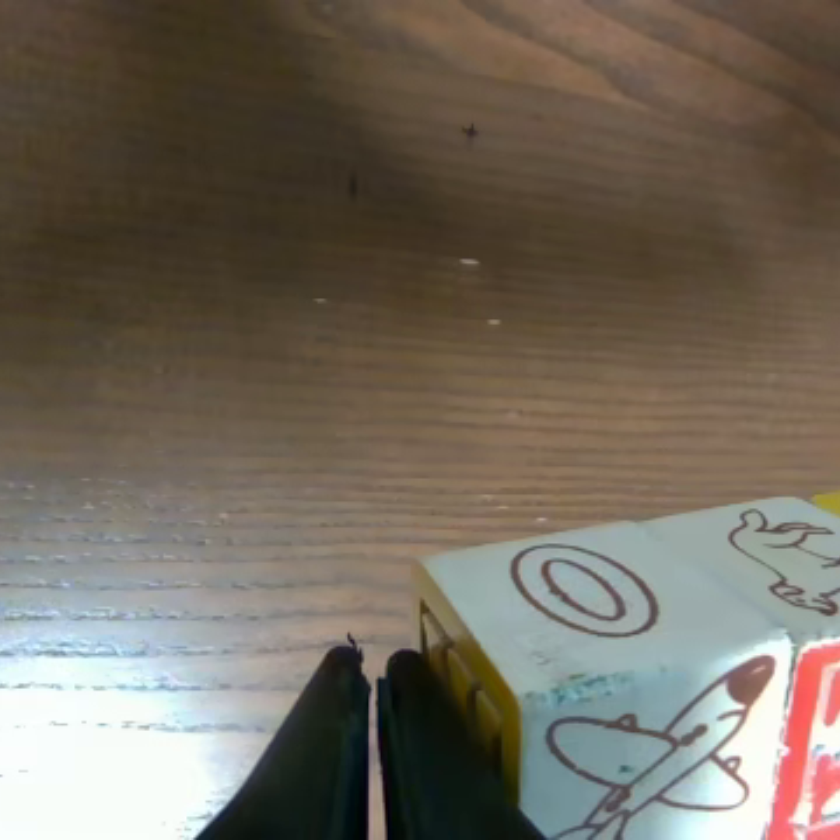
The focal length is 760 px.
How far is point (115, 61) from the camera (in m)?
0.172
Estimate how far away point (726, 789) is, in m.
0.083
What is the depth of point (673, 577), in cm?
9.0
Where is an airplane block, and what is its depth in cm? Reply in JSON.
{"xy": [610, 663], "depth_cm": 7.5}
